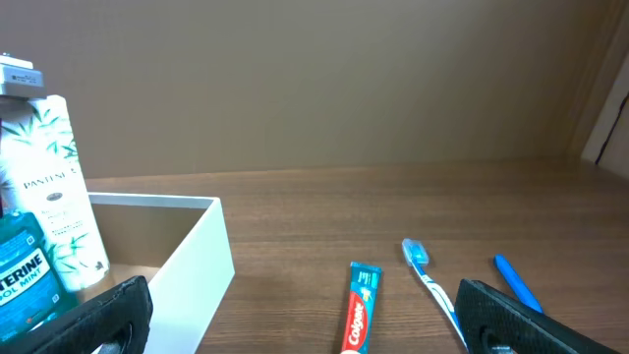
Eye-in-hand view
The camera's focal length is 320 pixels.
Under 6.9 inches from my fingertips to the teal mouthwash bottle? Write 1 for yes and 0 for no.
0
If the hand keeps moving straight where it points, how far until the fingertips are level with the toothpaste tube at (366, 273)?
7.9 inches from the fingertips.
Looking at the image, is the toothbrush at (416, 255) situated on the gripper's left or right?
right
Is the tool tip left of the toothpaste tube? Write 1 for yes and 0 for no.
1
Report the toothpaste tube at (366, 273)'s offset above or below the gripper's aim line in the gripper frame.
The gripper should go 6.7 inches down.
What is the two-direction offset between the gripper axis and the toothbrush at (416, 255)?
You'd move 4.8 inches right and 6.6 inches down.
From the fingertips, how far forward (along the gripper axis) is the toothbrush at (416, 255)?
Around 9.0 inches forward.
